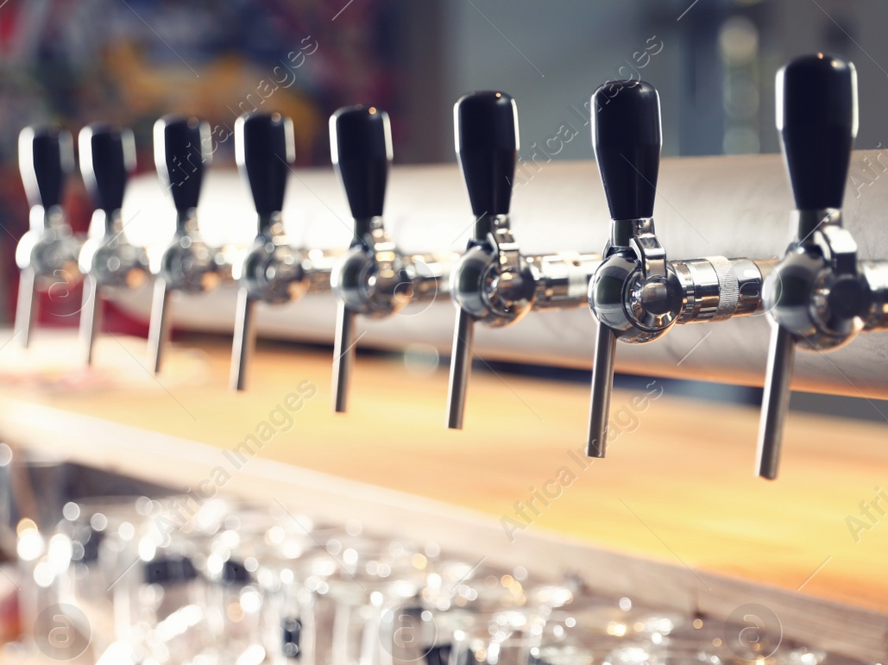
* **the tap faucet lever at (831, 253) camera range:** 43.3 inches
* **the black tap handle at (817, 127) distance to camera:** 43.3 inches
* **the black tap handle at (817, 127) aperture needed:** 1.6 inches
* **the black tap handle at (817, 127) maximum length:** 3.1 inches
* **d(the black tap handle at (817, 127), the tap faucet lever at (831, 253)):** 2.5 inches
